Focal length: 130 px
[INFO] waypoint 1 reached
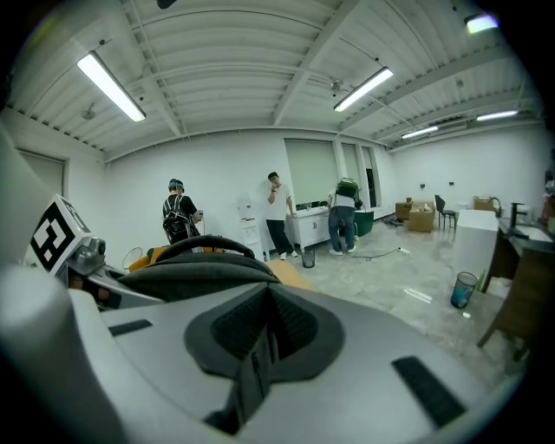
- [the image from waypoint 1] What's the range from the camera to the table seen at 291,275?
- 1.01 meters
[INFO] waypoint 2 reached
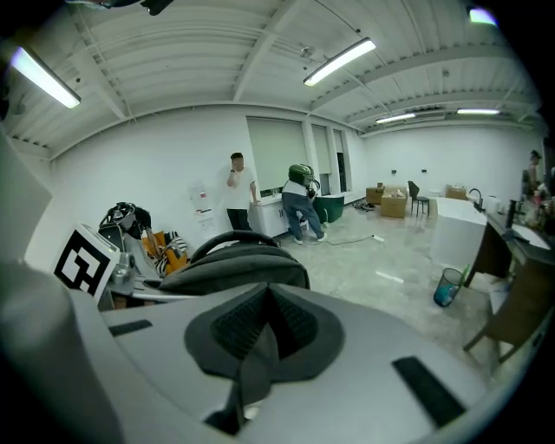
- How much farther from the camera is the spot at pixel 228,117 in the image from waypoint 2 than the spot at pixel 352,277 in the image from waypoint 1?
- 0.48 meters
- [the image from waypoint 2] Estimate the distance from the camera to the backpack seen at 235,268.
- 0.16 meters
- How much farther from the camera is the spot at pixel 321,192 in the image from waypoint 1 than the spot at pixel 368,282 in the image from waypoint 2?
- 1.95 meters
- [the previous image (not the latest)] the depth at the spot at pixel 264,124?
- 2.17 meters
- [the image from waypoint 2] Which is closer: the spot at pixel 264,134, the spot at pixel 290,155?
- The spot at pixel 264,134
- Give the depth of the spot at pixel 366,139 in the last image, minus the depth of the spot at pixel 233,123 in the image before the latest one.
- 1.65 meters
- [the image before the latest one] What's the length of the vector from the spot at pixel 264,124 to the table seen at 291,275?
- 2.59 meters
